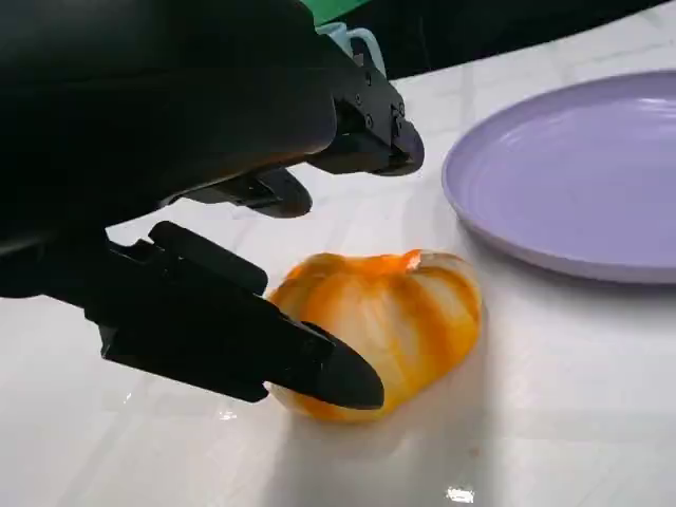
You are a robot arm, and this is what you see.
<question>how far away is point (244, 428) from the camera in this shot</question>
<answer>about 19.8 cm</answer>
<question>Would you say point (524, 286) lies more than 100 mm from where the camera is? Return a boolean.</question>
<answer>true</answer>
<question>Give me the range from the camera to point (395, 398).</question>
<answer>about 16.3 cm</answer>
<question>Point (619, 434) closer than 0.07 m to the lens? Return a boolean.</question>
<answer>false</answer>
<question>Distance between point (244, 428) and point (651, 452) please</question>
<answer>about 16.2 cm</answer>
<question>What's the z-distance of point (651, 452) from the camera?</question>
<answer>about 13.6 cm</answer>
